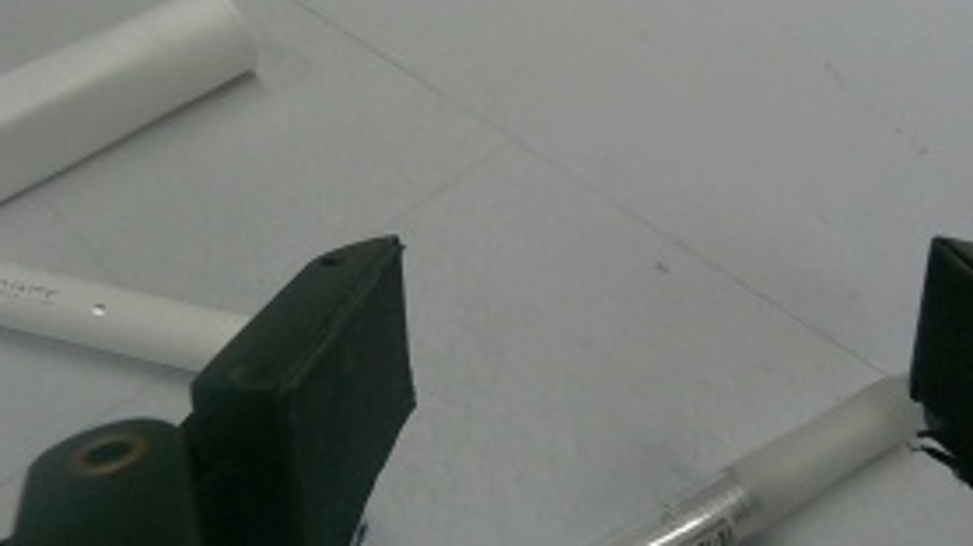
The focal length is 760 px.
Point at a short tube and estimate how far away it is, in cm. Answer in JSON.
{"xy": [43, 110], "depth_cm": 17.4}
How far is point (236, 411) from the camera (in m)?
0.065
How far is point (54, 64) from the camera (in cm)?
18.1
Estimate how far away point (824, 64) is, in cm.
22.8
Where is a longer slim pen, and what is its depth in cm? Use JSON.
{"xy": [43, 302], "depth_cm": 14.5}
